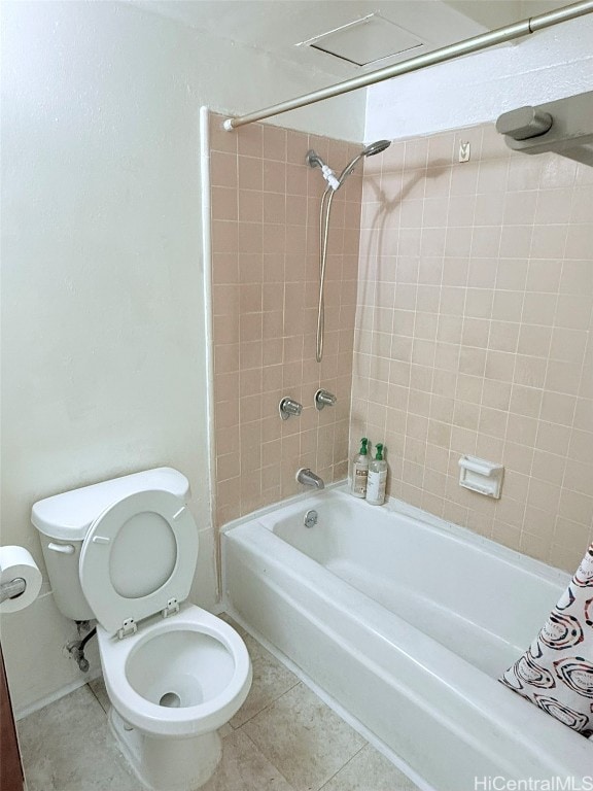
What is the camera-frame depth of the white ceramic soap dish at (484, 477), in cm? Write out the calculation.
Edges: (458, 465), (503, 479)
Physical span across the view ≈ 18.1 cm
Apparent span = √((503 - 458)² + (479 - 465)²) = 47 px
Focal length ≈ 510 px
Depth = focal length × physical span / apparent span = 510 × 18.1 / 47 = 196.4 cm
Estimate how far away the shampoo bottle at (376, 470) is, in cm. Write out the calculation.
Edges: (380, 443), (374, 505)
Physical span across the view ≈ 27.6 cm
Apparent span = √((380 - 374)² + (505 - 443)²) = 62 px
Depth = focal length × physical span / apparent span = 510 × 27.6 / 62 = 227.0 cm
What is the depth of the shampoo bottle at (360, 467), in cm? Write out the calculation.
Edges: (363, 437), (357, 497)
Physical span across the view ≈ 27.4 cm
Apparent span = √((363 - 357)² + (497 - 437)²) = 60 px
Depth = focal length × physical span / apparent span = 510 × 27.4 / 60 = 232.9 cm
